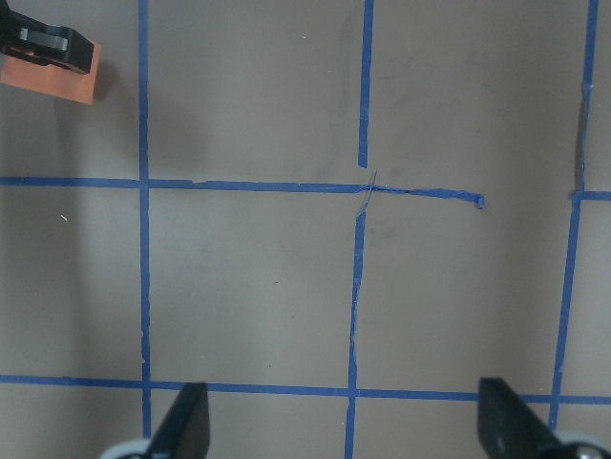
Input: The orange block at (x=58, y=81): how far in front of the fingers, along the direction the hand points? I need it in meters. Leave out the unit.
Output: 0.282
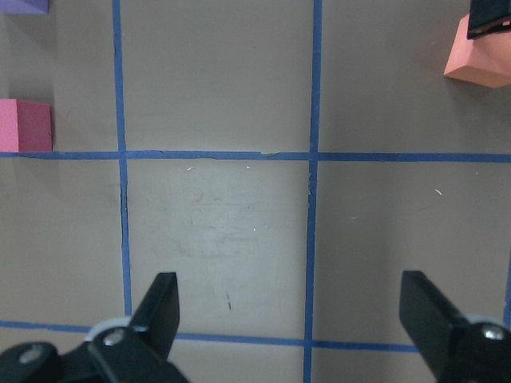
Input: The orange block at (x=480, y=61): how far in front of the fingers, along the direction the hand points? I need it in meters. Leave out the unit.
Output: 0.237
